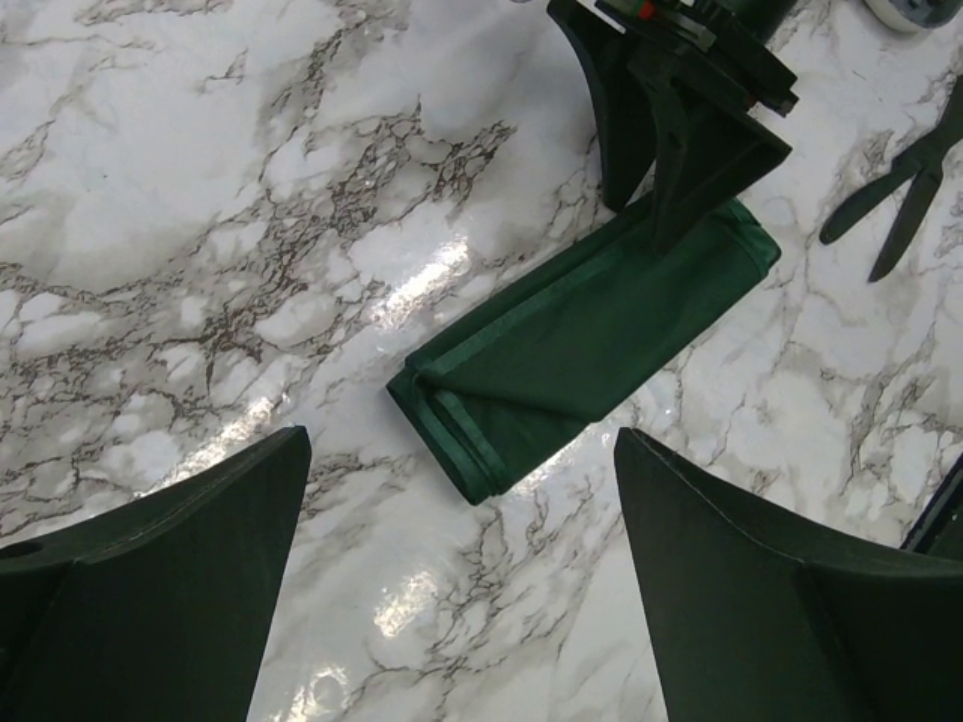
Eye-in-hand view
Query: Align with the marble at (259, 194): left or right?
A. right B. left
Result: B. left
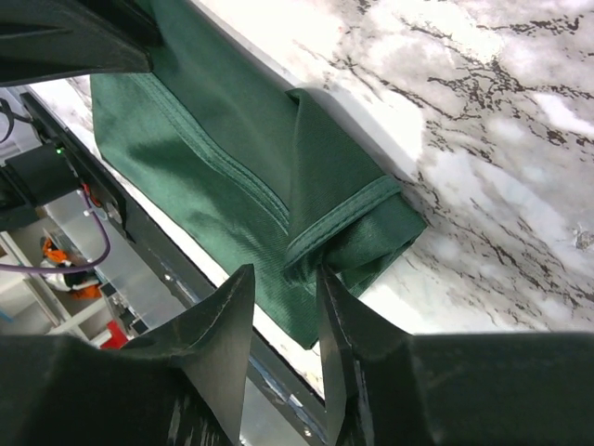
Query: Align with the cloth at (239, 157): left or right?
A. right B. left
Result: B. left
